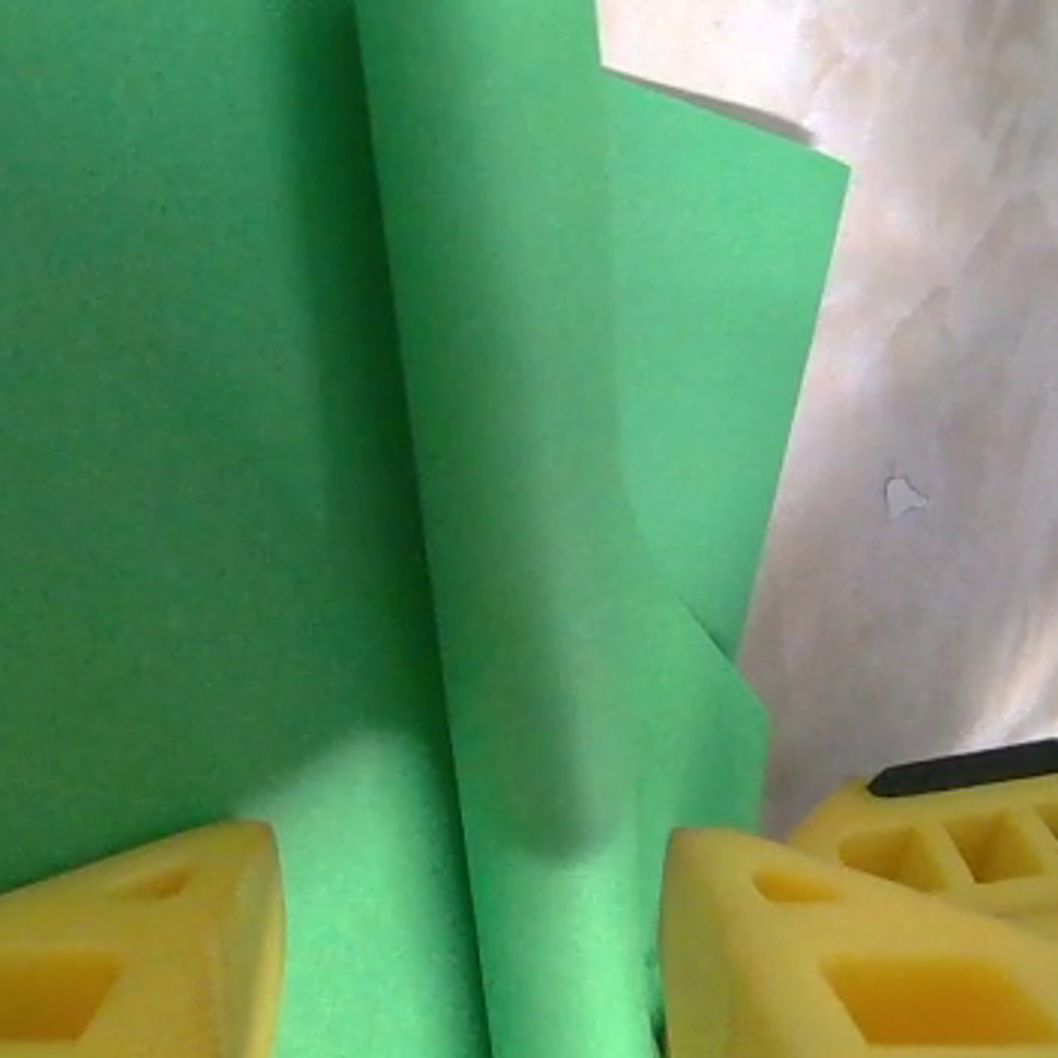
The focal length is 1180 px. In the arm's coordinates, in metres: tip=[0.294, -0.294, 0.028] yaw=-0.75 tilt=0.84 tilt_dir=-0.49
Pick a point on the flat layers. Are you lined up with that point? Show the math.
Flat layers: pixel (121, 475)
Going straight down, the gripper lands at: (360, 821)
Offset right in the picture ≈ -0.020 m
Offset up in the picture ≈ 0.036 m
Picture right, in the arm's axes = (cos(yaw), sin(yaw)) = (cos(-0.75), sin(-0.75)) = (0.732, -0.682)
Picture up, in the arm's axes = (-sin(yaw), cos(yaw)) = (0.682, 0.732)
Move = offset right · picture right + offset up · picture up = -0.020 · (0.732, -0.682) + 0.036 · (0.682, 0.732) = (0.010, 0.040) m
Target = tip + move = (0.294, -0.294) + (0.010, 0.040) = (0.304, -0.254) m
Distance to move = √(0.010² + 0.040²) = 0.041 m
Lined up (within 0.02 m)? 0.041 ≥ 0.02, so no
